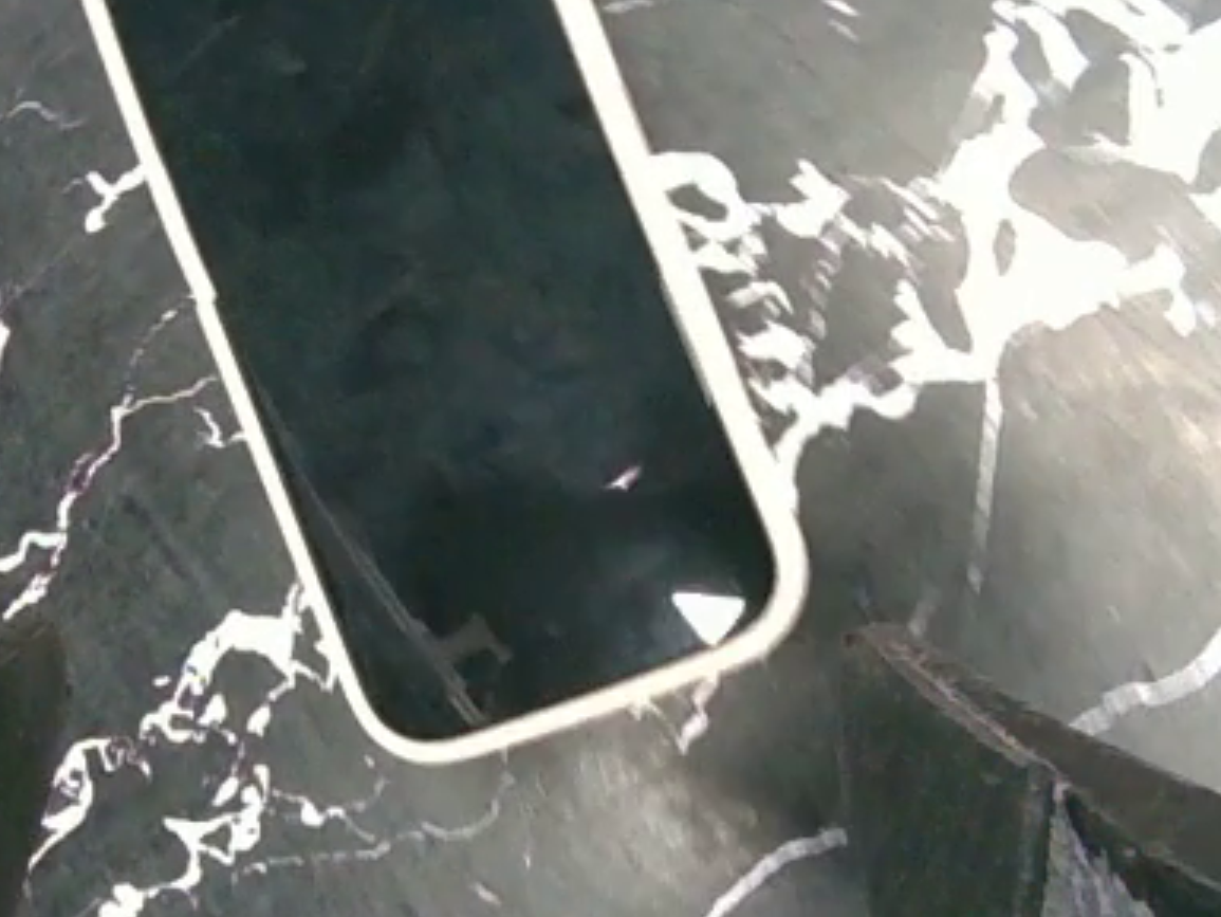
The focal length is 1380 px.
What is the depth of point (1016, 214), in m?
0.196
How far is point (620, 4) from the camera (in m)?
0.211
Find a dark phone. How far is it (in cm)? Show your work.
Position in the image: (524, 502)
Opposite edges: (221, 332), (621, 170)
Size in pixels = √((621 - 221)² + (332 - 170)²) = 432 px
True size ≈ 6.9 cm
Distance from the camera = focal length × true size / size in pixels = 1380 × 6.9 / 432 = 22.0 cm
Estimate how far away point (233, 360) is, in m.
0.221
